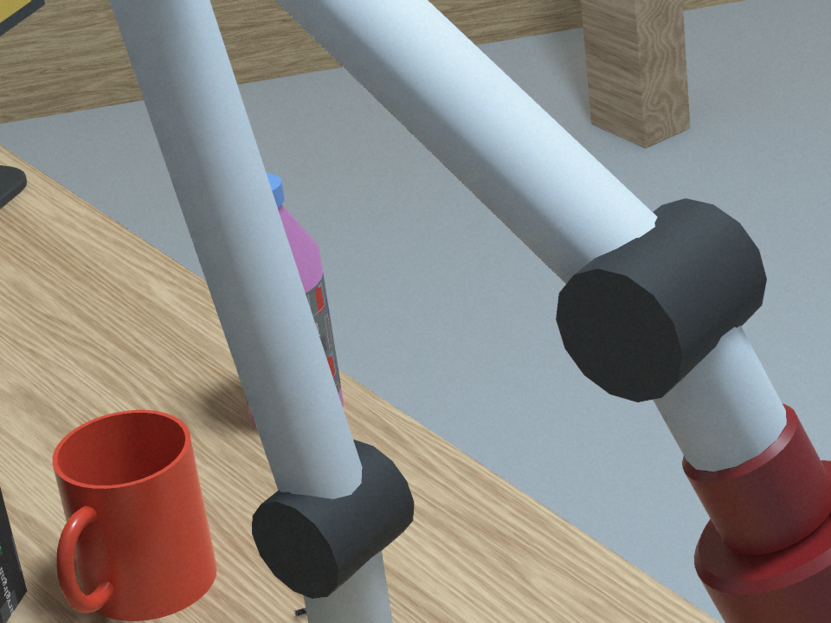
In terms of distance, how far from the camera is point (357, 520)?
1.110m

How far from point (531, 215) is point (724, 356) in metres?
0.093

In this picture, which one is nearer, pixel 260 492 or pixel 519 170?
pixel 519 170

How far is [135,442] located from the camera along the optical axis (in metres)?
1.324

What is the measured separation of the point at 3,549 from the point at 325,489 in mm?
282

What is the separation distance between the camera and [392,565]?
4.305 feet

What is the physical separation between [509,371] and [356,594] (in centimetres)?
194.0

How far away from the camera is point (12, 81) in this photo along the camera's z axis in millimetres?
3972

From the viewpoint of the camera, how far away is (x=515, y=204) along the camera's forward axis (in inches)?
34.22

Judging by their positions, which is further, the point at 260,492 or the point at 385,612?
the point at 260,492

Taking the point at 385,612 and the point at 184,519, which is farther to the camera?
the point at 184,519

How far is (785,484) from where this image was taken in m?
0.875

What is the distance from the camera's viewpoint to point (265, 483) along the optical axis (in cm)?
140.3

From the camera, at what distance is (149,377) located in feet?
5.032

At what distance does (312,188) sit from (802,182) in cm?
80.1

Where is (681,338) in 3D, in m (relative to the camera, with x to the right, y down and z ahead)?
(0.100, 0.010, 0.827)

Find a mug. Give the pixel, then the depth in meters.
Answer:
(135, 523), 1.260 meters

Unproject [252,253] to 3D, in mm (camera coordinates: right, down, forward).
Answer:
(-79, -28, 1058)
